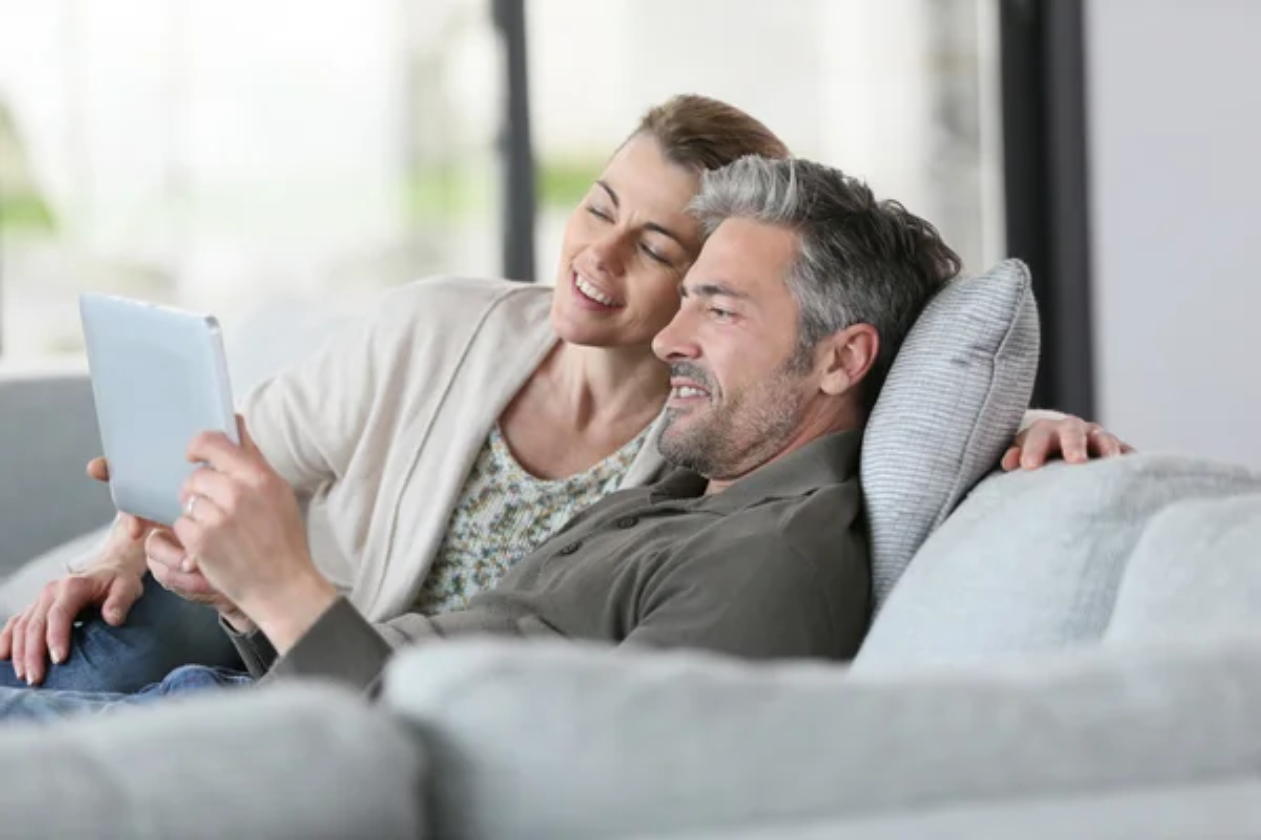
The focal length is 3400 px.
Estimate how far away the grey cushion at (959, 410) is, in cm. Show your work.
Opposite edges: (1027, 266), (872, 578)
True size ≈ 23.9 cm
Apparent size = sqrt((1027 - 872)^2 + (578 - 266)^2) = 348 px
Distance = focal length * true size / apparent size = 3400 * 23.9 / 348 = 233.5 cm
